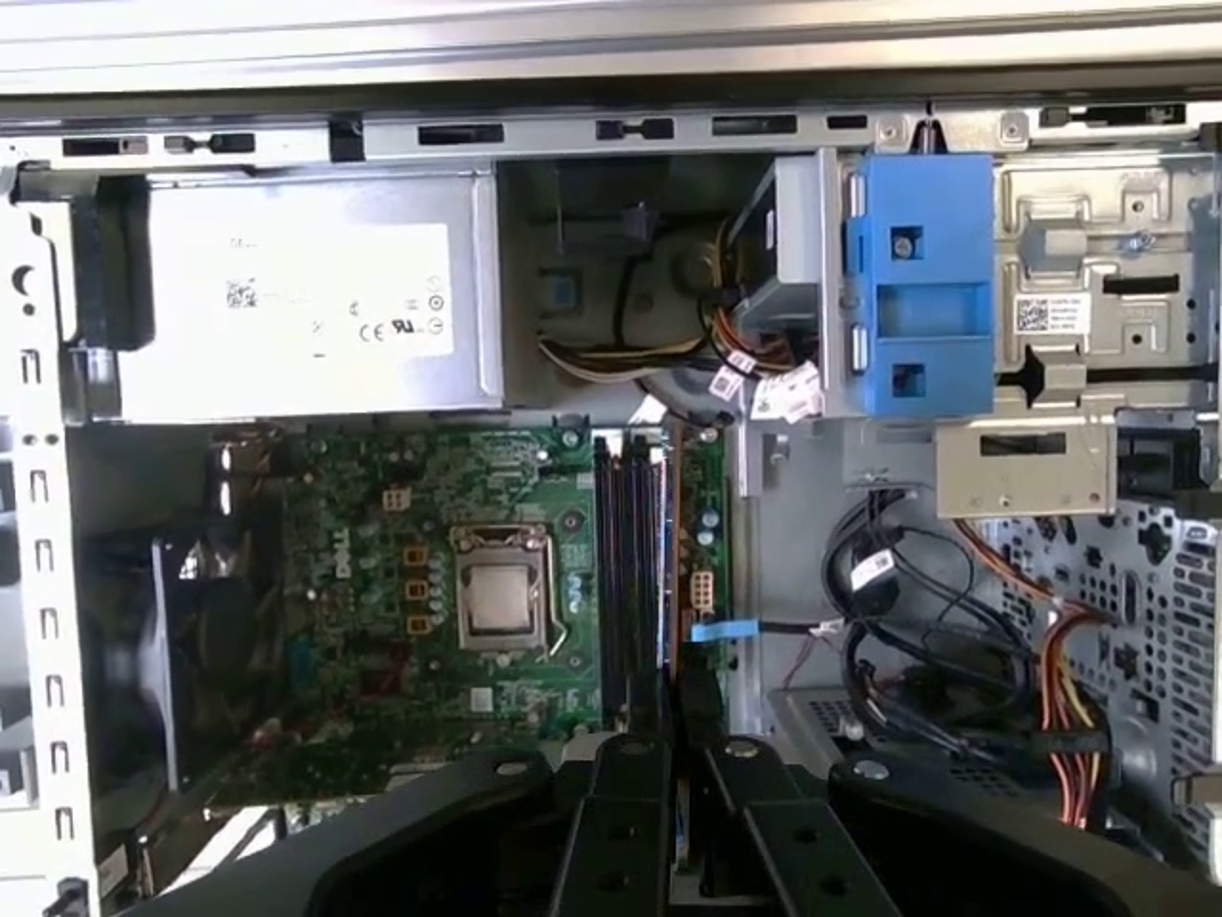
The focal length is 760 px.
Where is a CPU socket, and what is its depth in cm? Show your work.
Position in the image: (503, 562)
Edge pixels: (502, 526), (502, 650)
Size in pixels = 650 - 526 = 124 px
True size ≈ 6.6 cm
Distance from the camera = focal length · true size / size in pixels = 760 · 6.6 / 124 = 40.5 cm
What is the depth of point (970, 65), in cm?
23.0
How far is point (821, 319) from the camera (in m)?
0.243
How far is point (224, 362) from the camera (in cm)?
25.0
